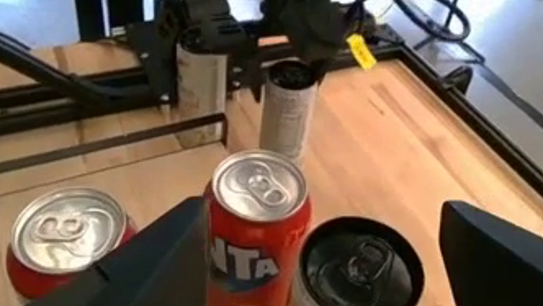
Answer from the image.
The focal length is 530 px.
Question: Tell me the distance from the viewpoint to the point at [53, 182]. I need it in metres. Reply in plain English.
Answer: From the lens, the point at [53, 182] is about 0.439 metres away.

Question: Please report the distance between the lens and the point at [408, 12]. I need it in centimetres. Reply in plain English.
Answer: The point at [408, 12] sits 276.6 centimetres from the camera.

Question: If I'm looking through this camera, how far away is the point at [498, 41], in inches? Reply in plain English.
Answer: The z-distance from the camera to the point at [498, 41] is 110.3 inches.

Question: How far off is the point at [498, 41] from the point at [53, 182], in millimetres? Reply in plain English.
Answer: The point at [53, 182] and the point at [498, 41] sit about 2820 millimetres from each other.

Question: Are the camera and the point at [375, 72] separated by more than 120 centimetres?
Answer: Nope

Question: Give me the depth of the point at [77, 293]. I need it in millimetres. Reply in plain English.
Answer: The camera sees the point at [77, 293] at a depth of 67 millimetres.

